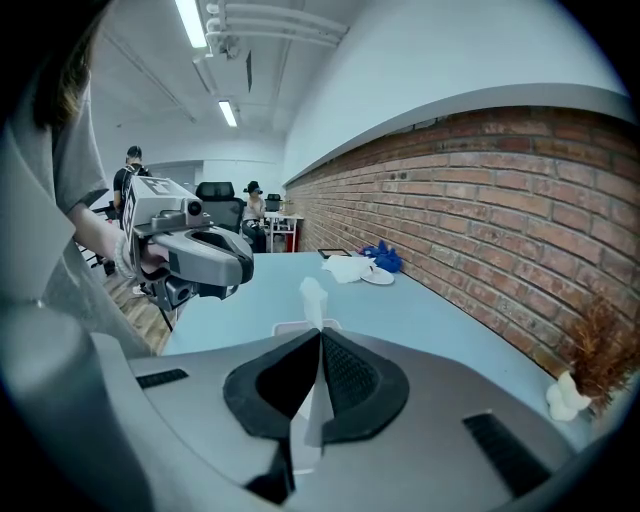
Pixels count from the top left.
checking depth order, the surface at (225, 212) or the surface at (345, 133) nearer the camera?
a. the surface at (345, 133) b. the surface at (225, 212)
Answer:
a
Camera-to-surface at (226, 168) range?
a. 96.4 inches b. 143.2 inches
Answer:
b
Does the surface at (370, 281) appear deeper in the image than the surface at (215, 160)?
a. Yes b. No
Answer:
b
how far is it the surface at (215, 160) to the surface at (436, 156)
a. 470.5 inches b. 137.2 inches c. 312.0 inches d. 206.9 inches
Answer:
d
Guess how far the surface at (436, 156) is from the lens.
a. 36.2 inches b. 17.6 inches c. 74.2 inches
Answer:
b
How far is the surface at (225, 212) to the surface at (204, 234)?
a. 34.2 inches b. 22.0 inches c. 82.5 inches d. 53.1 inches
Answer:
d
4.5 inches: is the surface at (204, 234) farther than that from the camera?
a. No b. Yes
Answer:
b
